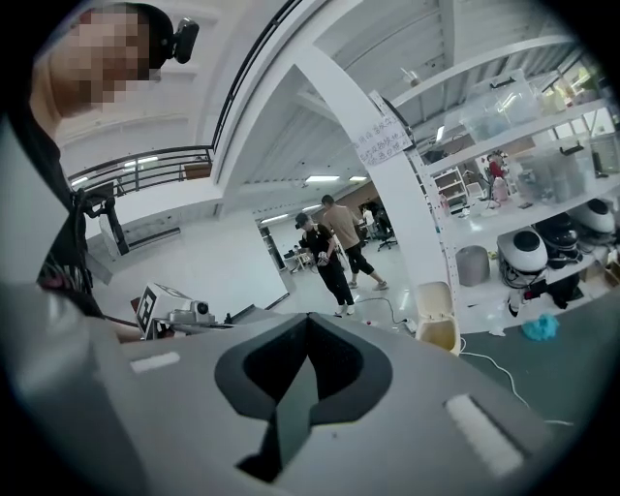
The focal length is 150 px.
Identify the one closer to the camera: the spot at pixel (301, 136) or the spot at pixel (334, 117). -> The spot at pixel (334, 117)
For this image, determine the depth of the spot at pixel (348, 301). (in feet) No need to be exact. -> 7 feet
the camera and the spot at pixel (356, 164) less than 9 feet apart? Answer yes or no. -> No
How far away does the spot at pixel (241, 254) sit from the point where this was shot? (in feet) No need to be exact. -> 12 feet
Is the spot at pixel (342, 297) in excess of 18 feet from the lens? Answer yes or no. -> No
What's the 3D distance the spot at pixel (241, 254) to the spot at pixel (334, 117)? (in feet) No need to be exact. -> 12 feet
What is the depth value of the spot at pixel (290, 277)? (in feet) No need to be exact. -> 16 feet
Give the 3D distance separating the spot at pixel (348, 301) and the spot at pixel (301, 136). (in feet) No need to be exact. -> 9 feet
